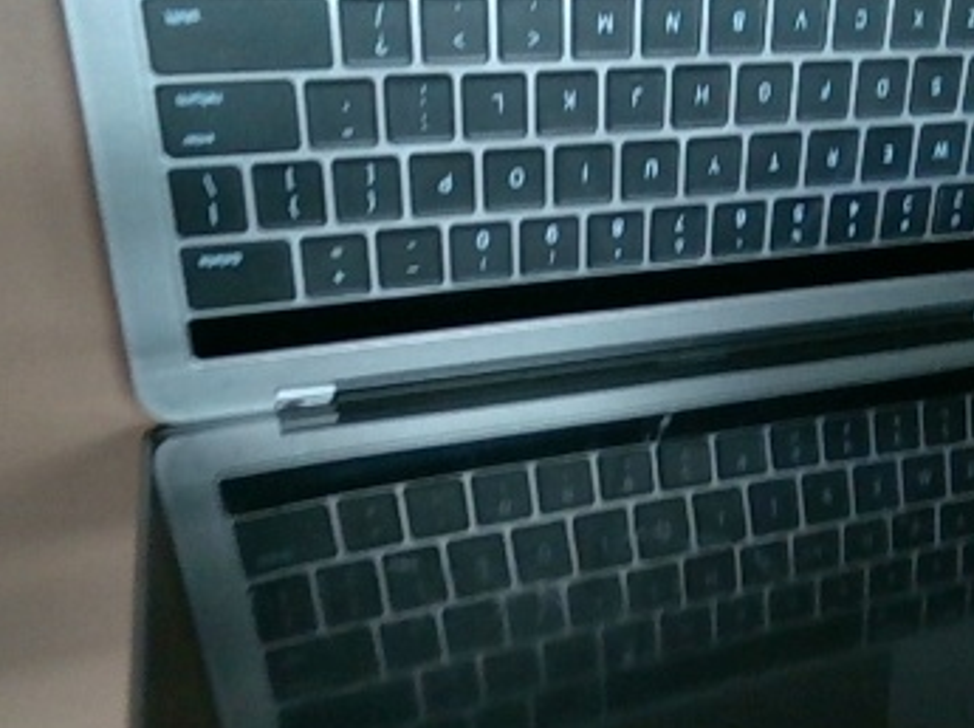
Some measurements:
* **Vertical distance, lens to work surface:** 27 centimetres
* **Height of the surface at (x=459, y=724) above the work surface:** 17 centimetres
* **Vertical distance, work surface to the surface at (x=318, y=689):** 15 centimetres
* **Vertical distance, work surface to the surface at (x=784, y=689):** 18 centimetres
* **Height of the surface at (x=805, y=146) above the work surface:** 0 centimetres
